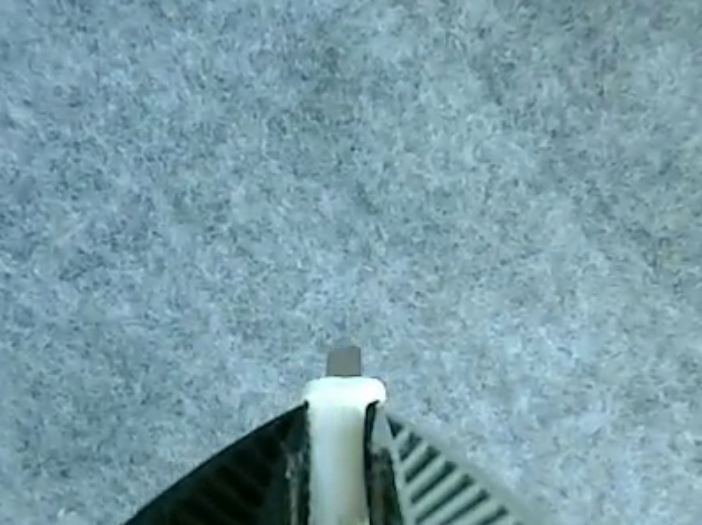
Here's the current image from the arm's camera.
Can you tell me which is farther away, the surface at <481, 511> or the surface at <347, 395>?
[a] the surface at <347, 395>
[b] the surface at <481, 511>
a
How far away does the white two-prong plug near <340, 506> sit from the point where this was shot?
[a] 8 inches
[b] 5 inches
b
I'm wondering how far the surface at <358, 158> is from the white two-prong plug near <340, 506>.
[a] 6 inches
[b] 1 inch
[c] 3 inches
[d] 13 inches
c
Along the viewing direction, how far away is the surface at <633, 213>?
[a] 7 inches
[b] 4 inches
a
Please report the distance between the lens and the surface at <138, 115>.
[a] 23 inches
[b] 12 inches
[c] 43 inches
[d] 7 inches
d
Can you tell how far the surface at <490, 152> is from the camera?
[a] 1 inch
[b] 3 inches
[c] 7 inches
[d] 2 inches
c
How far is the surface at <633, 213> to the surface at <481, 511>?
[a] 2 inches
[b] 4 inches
b
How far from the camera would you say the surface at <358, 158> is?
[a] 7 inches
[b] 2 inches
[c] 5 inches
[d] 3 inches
a
